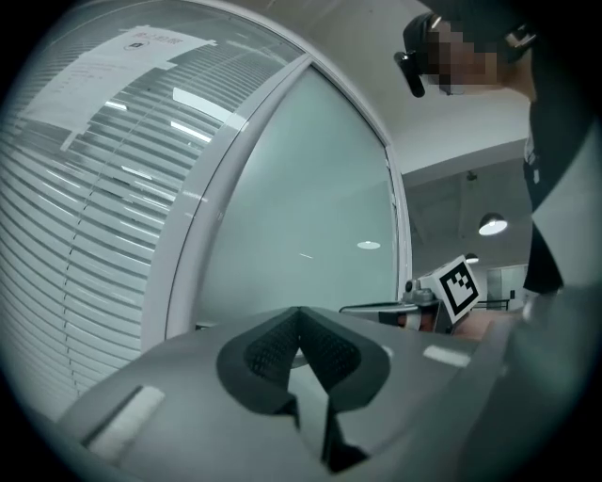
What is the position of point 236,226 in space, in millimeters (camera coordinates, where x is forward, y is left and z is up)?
(240, 113, 23)

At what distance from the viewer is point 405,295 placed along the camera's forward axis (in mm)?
184

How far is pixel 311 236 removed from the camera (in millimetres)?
343

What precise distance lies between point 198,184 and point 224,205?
51 millimetres

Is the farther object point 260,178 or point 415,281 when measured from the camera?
point 260,178

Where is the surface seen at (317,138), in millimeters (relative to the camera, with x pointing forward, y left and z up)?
(412, -57, 334)

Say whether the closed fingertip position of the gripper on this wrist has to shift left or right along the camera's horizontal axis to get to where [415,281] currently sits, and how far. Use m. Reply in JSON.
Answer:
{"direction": "right", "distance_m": 0.171}

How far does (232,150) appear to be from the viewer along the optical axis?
0.206m

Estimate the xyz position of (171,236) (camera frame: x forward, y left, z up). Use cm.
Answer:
(14.2, 16.1, 0.3)

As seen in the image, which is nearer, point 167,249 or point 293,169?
point 167,249

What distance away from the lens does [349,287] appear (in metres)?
0.409

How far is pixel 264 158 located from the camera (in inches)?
11.34

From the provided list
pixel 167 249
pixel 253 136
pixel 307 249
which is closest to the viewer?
pixel 167 249

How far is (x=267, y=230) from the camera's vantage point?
0.907 feet

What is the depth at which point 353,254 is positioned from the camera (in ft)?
1.439

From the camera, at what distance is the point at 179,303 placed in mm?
138

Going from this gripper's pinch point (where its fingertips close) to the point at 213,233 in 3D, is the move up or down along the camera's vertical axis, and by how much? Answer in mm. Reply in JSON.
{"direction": "up", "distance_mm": 61}

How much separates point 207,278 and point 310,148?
42.5 cm

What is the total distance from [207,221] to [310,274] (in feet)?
0.793

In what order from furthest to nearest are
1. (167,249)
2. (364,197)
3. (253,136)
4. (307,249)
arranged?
(364,197) → (307,249) → (253,136) → (167,249)

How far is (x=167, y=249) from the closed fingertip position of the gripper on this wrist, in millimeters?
178

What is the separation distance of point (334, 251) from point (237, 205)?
0.270 m

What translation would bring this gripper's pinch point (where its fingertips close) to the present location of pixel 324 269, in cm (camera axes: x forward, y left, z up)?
(24.6, -5.6, -2.5)

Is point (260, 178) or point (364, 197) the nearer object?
point (260, 178)

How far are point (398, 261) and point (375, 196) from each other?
1.197 ft

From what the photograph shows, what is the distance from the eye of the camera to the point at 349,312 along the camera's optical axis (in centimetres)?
17.5

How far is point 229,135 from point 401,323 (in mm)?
382
